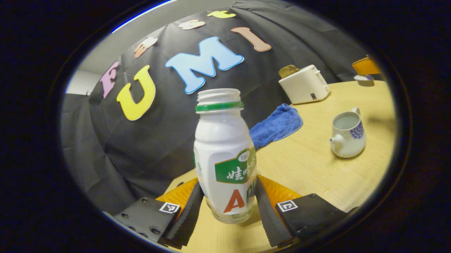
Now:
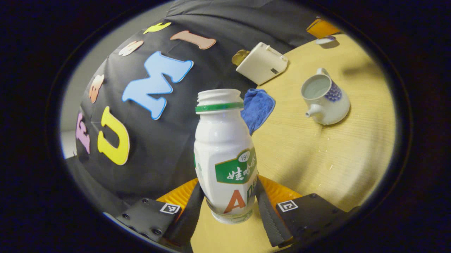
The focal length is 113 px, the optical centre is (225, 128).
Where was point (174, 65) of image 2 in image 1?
[226, 54]
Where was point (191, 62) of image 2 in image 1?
[242, 58]
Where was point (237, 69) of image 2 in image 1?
[280, 81]
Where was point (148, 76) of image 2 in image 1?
[198, 54]
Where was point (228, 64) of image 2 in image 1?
[274, 73]
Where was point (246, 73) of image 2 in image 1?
[287, 89]
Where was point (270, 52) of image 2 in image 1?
[317, 77]
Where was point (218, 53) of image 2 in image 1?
[269, 60]
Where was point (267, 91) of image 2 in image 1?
[299, 112]
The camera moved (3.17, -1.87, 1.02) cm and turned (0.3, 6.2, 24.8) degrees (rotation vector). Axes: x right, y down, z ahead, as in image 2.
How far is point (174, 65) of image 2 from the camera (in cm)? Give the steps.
Match in image 1: (226, 54)
Lens distortion: too large to triangulate
Estimated depth ≈ 42.7 cm
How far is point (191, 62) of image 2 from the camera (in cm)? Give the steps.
Match in image 1: (242, 58)
Lens distortion: too large to triangulate
Estimated depth ≈ 44.3 cm
